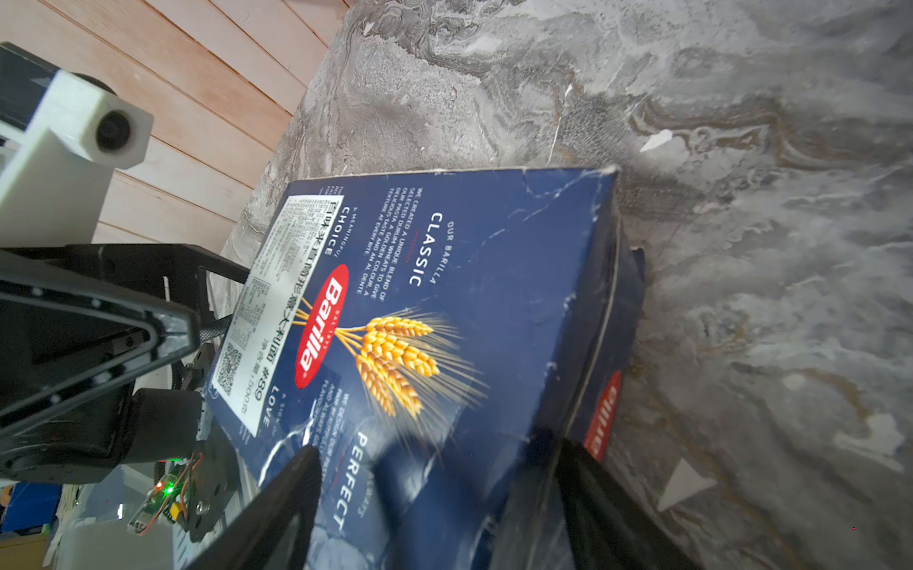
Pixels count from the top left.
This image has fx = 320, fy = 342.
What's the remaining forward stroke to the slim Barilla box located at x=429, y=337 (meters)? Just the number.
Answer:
0.023
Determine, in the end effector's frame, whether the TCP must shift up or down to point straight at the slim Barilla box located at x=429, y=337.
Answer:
up
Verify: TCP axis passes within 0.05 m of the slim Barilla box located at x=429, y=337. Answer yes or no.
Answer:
Yes
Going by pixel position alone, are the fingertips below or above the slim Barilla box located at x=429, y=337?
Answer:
Below
